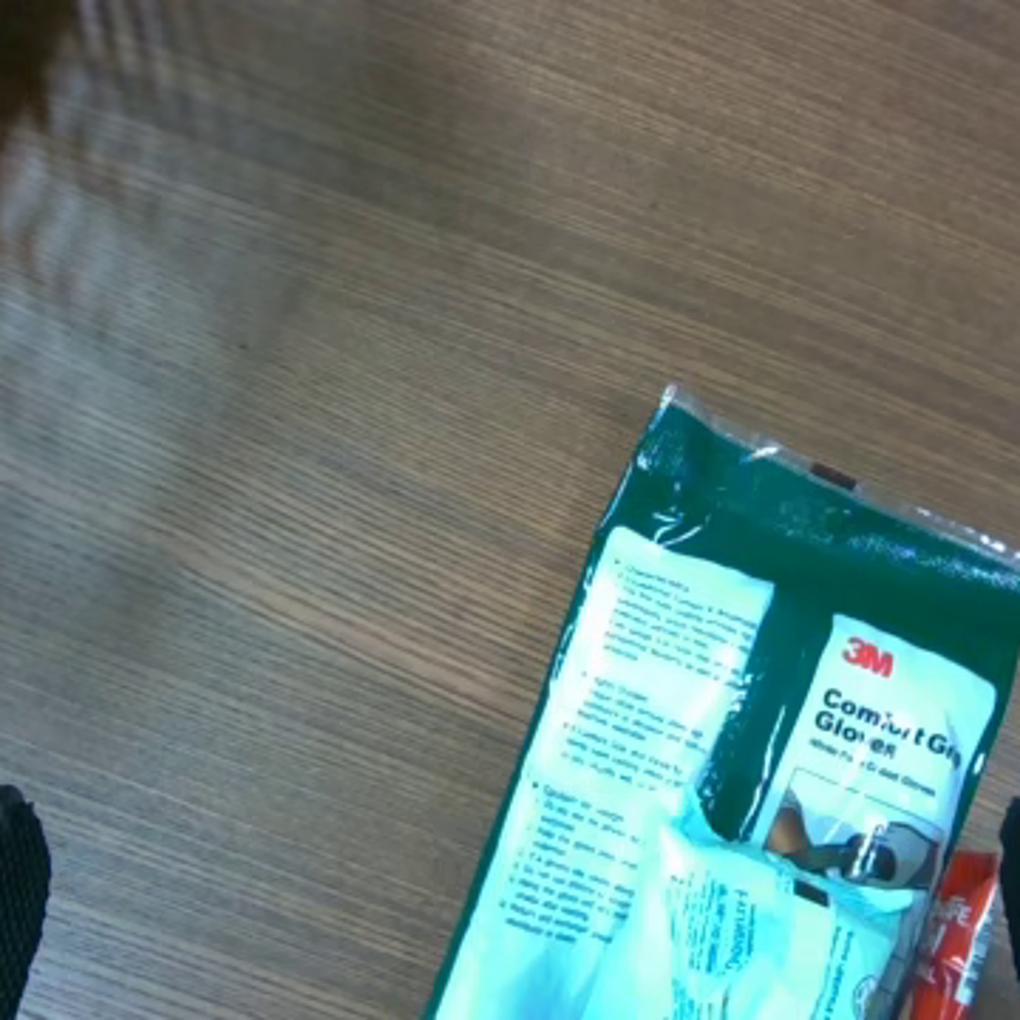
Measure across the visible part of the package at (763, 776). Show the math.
Real span ~ 12.7 cm
Opposite edges: (543, 699), (952, 842)
Apparent span = sqrt((952 - 543)**2 + (842 - 699)**2) = 433 px
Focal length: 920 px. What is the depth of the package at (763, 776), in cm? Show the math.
Depth = focal length * real span / apparent span = 920 * 12.7 / 433 = 27.0 cm
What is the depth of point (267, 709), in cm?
26.9
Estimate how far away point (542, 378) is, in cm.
29.4
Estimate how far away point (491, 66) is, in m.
0.311
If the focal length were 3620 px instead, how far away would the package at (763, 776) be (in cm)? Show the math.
Depth = focal length * real span / apparent span = 3620 * 12.7 / 433 = 106.2 cm
